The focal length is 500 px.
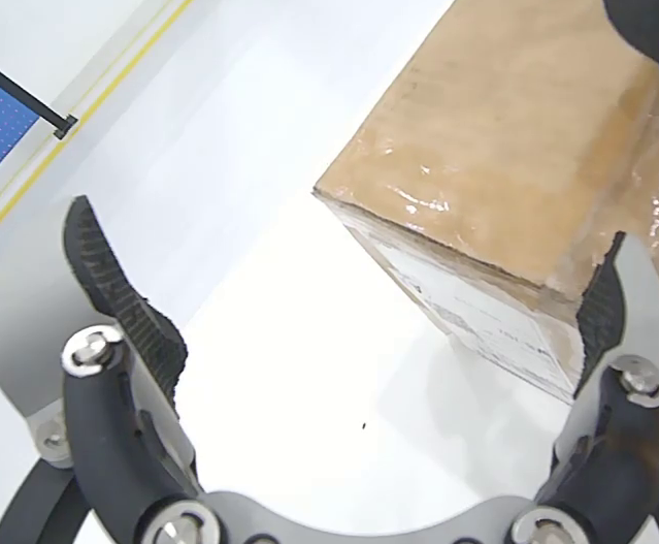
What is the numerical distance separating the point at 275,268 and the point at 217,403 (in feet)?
0.358

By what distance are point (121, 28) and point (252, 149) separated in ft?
5.073

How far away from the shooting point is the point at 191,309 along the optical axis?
1455mm

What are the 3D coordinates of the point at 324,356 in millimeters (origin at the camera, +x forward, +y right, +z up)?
(350, -3, -58)

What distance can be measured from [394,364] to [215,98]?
1839mm

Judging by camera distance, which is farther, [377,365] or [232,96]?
[232,96]

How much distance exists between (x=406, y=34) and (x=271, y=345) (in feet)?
4.687

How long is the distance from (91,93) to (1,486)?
1.917 m

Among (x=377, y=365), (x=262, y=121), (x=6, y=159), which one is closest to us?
(x=377, y=365)

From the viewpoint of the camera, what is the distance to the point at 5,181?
2.511 meters

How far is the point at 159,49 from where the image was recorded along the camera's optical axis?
7.990 feet

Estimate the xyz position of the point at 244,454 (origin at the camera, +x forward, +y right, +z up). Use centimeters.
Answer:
(34.8, -5.6, -12.2)

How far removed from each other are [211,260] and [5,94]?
169.5 centimetres

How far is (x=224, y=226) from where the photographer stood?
1542 millimetres

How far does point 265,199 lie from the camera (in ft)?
4.930

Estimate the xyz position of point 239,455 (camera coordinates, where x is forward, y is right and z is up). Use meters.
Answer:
(0.350, -0.060, -0.123)

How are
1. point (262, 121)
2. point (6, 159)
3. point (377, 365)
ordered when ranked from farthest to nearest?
point (6, 159)
point (262, 121)
point (377, 365)

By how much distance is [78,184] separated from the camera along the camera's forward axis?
218.4 centimetres

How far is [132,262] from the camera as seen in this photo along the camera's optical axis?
1702 millimetres

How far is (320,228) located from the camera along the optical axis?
40.4 centimetres

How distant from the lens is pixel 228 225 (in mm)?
1537
